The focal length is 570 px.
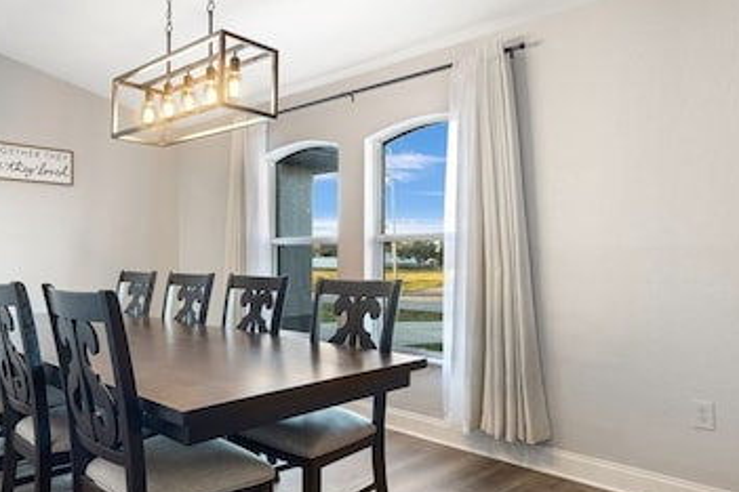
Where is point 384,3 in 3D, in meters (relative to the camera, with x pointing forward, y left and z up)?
(3.23, -0.06, 1.35)

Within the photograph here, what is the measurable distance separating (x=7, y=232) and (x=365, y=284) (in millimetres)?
3232

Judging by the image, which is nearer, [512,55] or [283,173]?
[512,55]

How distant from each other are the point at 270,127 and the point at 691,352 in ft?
10.8

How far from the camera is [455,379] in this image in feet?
11.2

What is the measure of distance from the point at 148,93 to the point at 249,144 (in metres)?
2.02

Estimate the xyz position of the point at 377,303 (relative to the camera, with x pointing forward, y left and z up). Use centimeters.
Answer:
(256, -2, -26)

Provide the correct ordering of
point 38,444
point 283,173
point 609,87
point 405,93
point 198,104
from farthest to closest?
point 283,173
point 405,93
point 609,87
point 198,104
point 38,444

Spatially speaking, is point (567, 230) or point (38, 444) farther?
point (567, 230)

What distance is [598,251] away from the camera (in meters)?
3.04

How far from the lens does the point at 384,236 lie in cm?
402

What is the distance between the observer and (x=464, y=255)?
3.39 metres

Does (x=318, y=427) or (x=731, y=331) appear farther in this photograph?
(x=731, y=331)

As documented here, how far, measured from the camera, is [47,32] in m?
3.78

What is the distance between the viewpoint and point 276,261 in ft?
15.7

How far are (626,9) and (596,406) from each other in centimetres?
195

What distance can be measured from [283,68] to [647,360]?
295cm

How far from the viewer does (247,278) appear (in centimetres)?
311

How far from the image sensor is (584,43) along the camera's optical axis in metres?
3.08

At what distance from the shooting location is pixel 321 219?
4.50 m

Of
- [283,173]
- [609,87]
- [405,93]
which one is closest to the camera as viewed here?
[609,87]

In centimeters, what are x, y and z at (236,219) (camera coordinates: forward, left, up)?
(470, 115, 22)

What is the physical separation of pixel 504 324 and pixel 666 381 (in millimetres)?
757
